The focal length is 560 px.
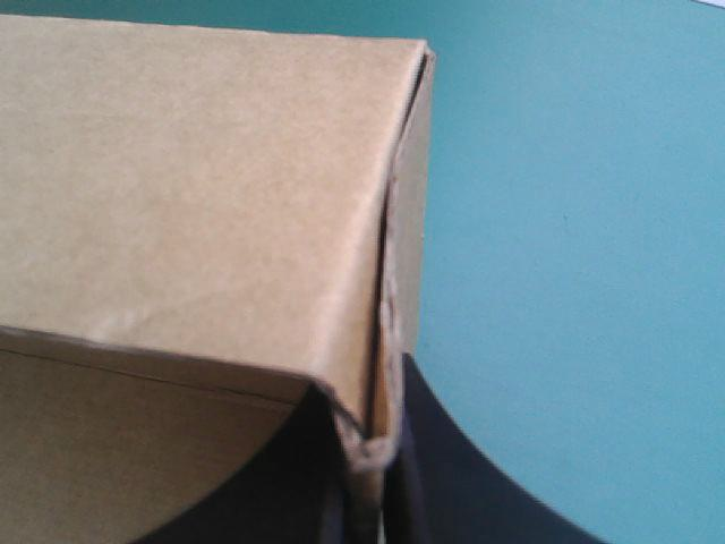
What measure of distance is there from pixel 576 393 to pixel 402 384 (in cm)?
24.2

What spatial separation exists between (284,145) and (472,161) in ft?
0.930

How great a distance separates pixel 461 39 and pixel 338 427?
1.298ft

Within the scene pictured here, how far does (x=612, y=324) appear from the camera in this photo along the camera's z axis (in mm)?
323

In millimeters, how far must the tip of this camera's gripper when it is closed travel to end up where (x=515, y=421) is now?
207

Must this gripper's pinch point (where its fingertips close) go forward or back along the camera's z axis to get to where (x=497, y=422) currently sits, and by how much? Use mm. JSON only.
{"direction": "forward", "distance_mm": 180}

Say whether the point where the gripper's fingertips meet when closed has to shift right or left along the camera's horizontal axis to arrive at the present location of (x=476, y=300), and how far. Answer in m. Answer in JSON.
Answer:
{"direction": "right", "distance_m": 0.067}

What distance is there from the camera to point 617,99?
39.1 cm

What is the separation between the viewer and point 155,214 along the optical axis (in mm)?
99

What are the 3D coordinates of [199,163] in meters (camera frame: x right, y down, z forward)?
(-0.031, -0.016, 0.108)

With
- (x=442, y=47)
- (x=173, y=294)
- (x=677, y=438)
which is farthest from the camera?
(x=442, y=47)

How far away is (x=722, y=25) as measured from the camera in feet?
1.359

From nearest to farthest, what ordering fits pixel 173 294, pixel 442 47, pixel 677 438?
pixel 173 294, pixel 677 438, pixel 442 47

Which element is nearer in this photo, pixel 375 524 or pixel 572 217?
pixel 375 524

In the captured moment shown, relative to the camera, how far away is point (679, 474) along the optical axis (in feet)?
0.949

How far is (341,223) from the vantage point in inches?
3.85

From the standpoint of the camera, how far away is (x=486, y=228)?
1.161 feet

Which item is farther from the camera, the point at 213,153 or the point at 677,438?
the point at 677,438

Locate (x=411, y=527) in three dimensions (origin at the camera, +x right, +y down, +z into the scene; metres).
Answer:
(0.006, 0.031, 0.063)

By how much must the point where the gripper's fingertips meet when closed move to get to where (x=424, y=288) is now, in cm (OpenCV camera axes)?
(3.7, -0.6, 21.6)

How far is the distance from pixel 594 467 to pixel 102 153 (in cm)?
28.2

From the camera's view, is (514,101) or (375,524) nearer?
(375,524)

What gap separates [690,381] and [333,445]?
294mm

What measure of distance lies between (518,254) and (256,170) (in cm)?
26.6

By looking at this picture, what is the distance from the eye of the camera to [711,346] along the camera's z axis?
315mm

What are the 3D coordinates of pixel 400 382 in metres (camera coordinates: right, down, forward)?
(0.007, 0.023, 0.096)

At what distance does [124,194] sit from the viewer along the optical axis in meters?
0.103
